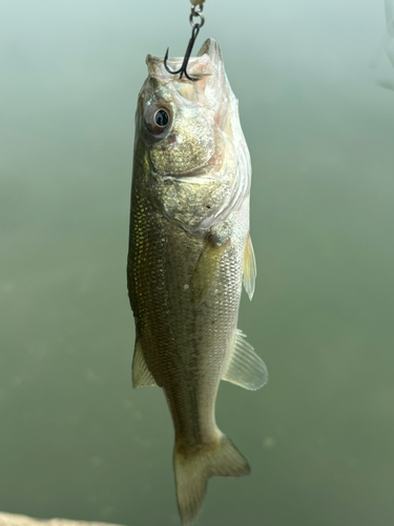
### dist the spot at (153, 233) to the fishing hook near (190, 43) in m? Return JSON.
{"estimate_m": 0.092}

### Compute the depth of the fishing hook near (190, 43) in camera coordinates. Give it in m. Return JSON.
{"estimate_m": 0.286}

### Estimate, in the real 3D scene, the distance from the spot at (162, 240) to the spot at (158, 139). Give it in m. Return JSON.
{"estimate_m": 0.051}

